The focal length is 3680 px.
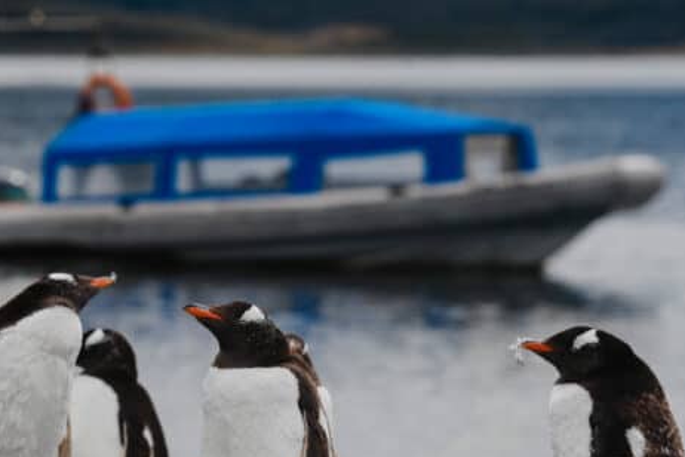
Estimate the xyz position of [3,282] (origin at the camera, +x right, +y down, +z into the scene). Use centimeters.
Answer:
(-455, 73, 4926)

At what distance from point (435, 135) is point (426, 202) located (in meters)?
1.13

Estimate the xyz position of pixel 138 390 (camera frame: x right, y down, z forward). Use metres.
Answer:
(-0.88, 0.70, 15.85)

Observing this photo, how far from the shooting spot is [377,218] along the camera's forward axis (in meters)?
47.0

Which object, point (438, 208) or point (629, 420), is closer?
point (629, 420)

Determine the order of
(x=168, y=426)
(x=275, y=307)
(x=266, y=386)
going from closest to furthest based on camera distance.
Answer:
(x=266, y=386), (x=168, y=426), (x=275, y=307)

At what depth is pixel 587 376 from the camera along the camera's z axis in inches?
535

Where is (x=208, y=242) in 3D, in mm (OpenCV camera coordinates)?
(-1765, 185, 48328)

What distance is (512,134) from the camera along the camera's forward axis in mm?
46724

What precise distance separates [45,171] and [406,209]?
5514 millimetres

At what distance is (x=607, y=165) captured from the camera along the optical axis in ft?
150

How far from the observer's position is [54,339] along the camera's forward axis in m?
13.6

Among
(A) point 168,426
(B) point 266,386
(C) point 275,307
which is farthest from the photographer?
(C) point 275,307

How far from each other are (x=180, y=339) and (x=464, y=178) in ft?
19.8

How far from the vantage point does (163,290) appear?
48.3m

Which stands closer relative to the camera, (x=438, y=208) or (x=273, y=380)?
(x=273, y=380)

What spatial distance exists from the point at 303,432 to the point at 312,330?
29548mm

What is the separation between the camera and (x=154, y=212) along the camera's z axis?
4782 cm

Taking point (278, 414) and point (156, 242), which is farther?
point (156, 242)

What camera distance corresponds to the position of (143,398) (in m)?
15.8

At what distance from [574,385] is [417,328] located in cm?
2914

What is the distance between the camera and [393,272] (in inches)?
1968

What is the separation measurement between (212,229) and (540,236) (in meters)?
4.29
